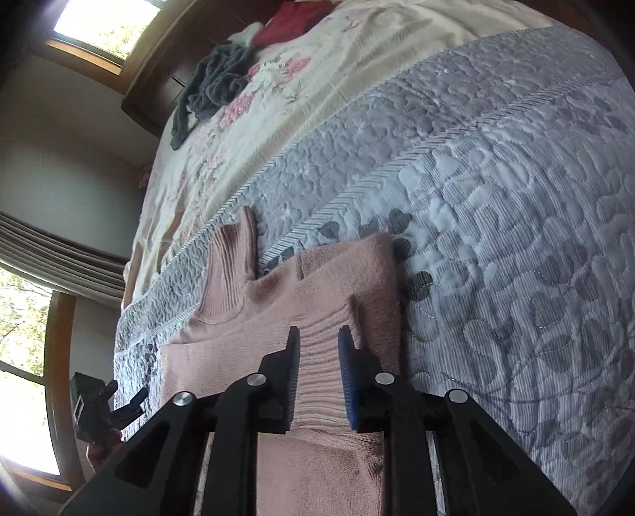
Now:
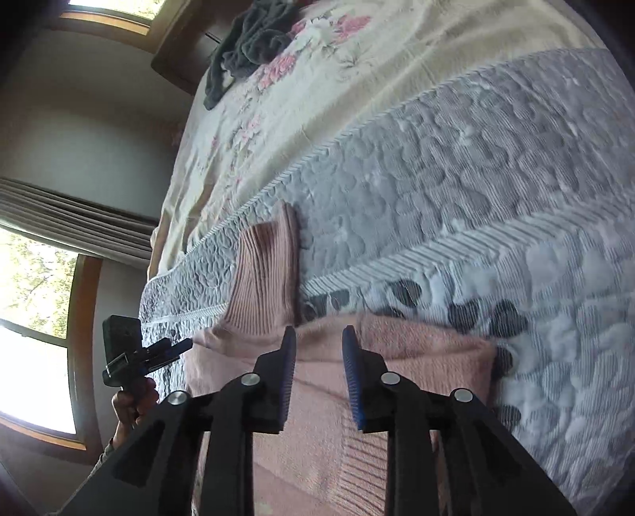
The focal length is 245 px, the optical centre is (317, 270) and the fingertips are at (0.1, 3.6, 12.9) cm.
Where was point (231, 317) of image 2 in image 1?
[204, 308]
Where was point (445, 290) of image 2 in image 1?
[354, 219]
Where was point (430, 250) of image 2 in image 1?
[340, 198]
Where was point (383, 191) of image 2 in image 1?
[311, 176]
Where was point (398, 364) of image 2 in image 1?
[326, 266]
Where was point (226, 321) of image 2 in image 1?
[200, 312]
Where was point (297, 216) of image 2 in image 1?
[254, 215]
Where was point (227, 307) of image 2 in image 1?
[200, 303]
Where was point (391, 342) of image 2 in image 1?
[322, 259]
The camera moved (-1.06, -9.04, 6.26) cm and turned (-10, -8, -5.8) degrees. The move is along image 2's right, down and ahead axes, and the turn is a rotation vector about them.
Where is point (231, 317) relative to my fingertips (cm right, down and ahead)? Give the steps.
In image 1: (204, 308)
Lens distortion: small
With the camera's turn undone = (204, 308) rotated by (10, 8, 5.8) degrees = (243, 255)
Shift in y = 255 - 317 = -62 px
Pixels from centre = 255 - 270 = -15 px
Depth = (focal length · move down - pixels from centre · move ahead) / shift = (245 · (-9.04) - (-15) · 6.26) / (-62) = (-2214.8 - (-93.9)) / (-62) = -2120.9 / (-62) = 34.2 cm
Right of the camera ≈ -12.8 cm
Down from the camera ≈ 6.9 cm
From the fingertips = (right, down, depth) - fingertips = (-12.8, 6.9, 34.2) - (0.1, 3.6, 12.9) = (-12.9, 3.3, 21.3) cm
Between the fingers? no
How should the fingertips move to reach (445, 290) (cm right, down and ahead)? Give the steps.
In image 1: (354, 219)
Lens distortion: large, but it has little effect on this depth
With the camera's turn undone = (354, 219) rotated by (10, 8, 5.8) degrees = (401, 176)
Shift in y = 176 - 290 = -114 px
Pixels from centre = 176 - 270 = -94 px
Depth = (focal length · move down - pixels from centre · move ahead) / shift = (245 · (-9.04) - (-94) · 6.26) / (-114) = (-2214.8 - (-588.44)) / (-114) = -1626.36 / (-114) = 14.3 cm
Right of the camera ≈ 8.3 cm
Down from the camera ≈ 1.3 cm
From the fingertips = (right, down, depth) - fingertips = (8.3, 1.3, 14.3) - (0.1, 3.6, 12.9) = (8.2, -2.3, 1.4) cm
Between the fingers? no
